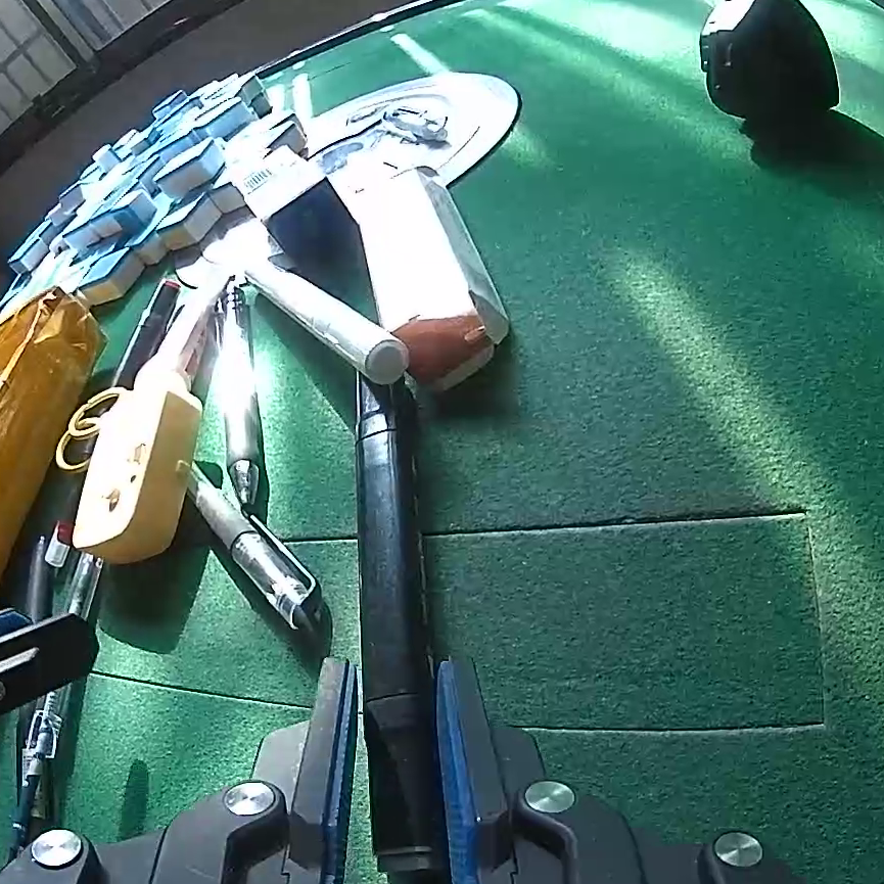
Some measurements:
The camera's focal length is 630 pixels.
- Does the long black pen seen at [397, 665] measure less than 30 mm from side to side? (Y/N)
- Y.
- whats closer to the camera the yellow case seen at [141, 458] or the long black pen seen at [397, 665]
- The long black pen.
